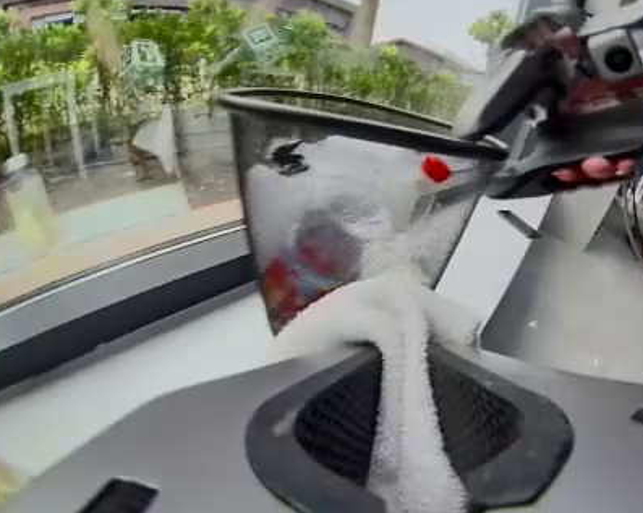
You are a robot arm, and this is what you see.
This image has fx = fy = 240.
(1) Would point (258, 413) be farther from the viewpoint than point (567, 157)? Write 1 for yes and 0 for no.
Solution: 0
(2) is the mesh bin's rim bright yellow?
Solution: no, it's black
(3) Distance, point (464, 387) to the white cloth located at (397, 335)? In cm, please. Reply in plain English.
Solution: The distance from point (464, 387) to the white cloth located at (397, 335) is 3.6 cm.
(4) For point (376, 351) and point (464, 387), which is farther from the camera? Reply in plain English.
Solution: As for point (376, 351) and point (464, 387), the farther away is point (376, 351).
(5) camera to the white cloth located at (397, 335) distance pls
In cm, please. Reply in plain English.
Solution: Along the camera's viewing axis, the white cloth located at (397, 335) is 10.3 cm out.
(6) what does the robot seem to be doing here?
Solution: handling a white cloth
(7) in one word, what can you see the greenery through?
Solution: window
